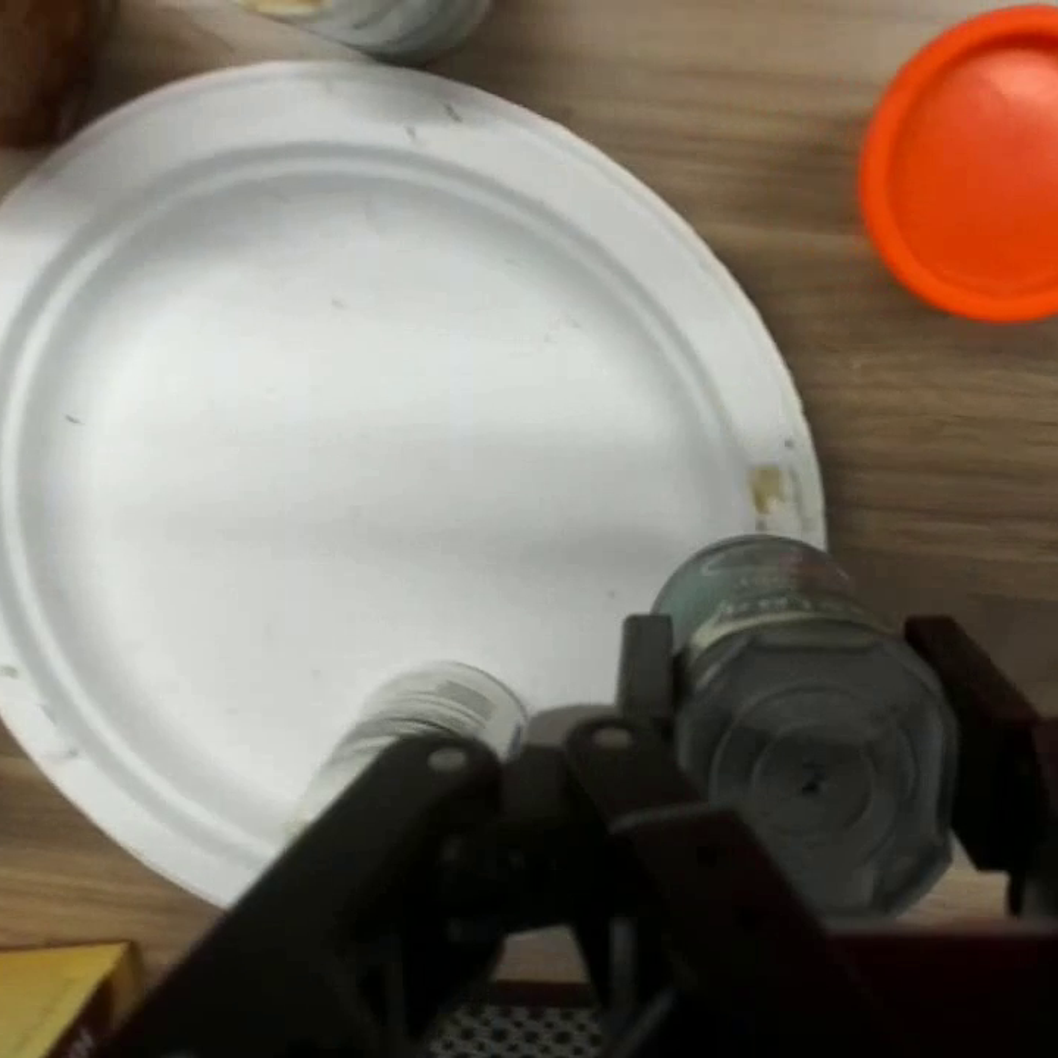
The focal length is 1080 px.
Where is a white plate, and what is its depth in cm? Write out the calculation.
Pixel: (359, 401)
Endpoints: (154, 95), (456, 658)
Size in the image = √((456 - 154)² + (658 - 95)²) = 639 px
Real size ≈ 14.7 cm
Distance from the camera = focal length · real size / size in the image = 1080 · 14.7 / 639 = 24.8 cm
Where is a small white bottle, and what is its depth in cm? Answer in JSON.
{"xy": [410, 41], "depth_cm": 21.1}
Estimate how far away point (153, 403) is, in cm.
26.8
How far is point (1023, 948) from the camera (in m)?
0.094
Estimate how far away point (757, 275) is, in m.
0.244
